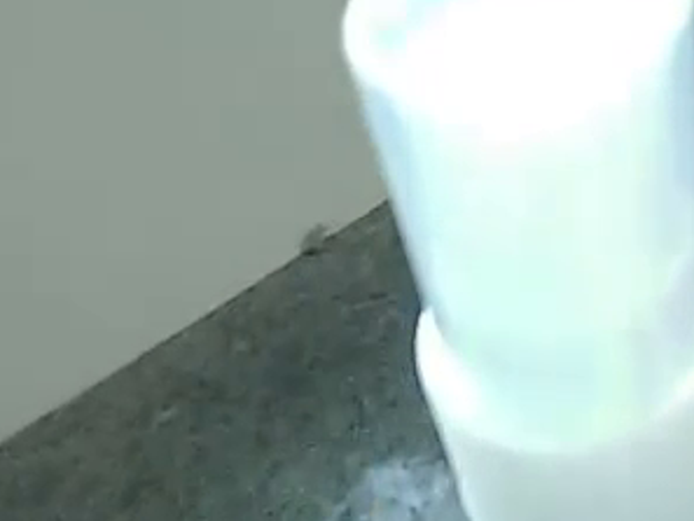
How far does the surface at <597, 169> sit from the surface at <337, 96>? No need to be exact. about 37cm
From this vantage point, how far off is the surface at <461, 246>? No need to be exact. about 7cm
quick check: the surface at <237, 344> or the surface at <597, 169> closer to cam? the surface at <597, 169>
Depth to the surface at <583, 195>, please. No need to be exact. about 7cm
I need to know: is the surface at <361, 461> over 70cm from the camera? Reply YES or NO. NO
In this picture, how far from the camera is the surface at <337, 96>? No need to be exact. about 44cm
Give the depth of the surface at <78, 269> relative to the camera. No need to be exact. about 41cm
